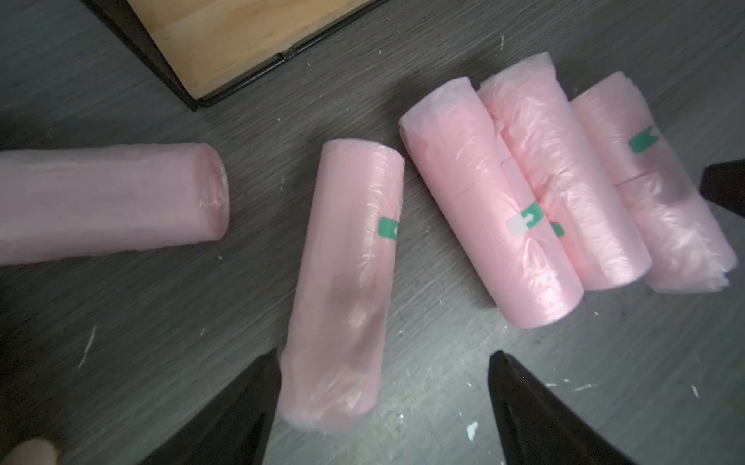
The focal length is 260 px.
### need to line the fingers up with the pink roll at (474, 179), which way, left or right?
Right

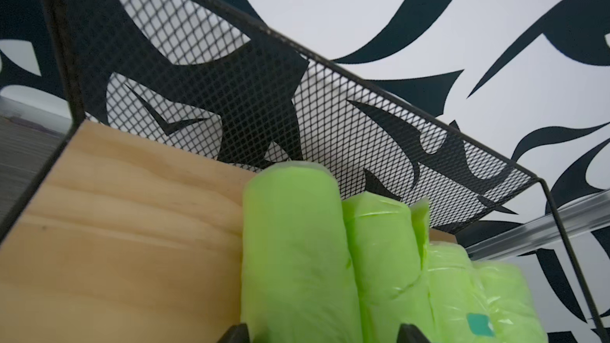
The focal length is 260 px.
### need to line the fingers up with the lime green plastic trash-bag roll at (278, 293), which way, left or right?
Left

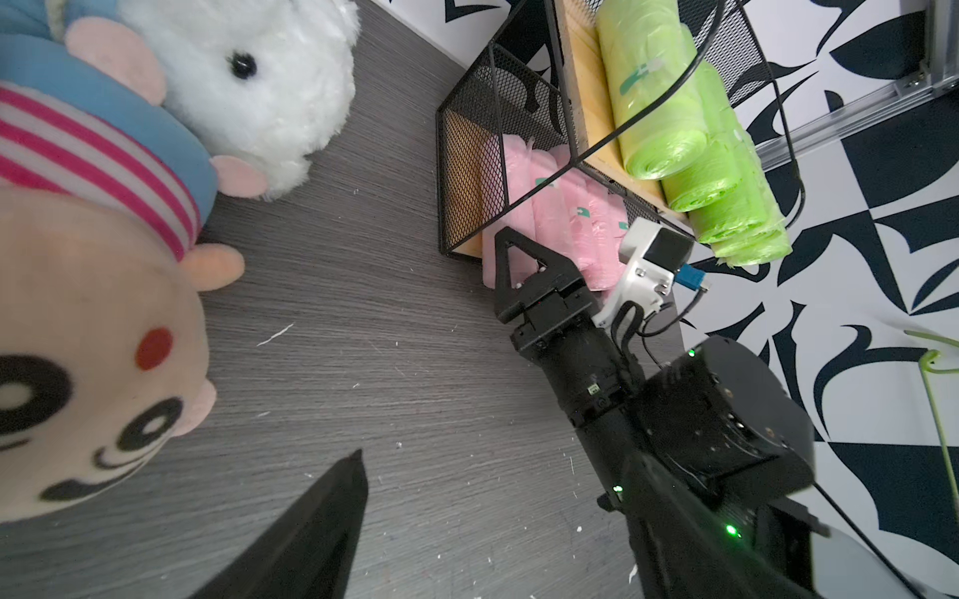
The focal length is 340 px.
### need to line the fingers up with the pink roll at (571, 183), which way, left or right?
Right

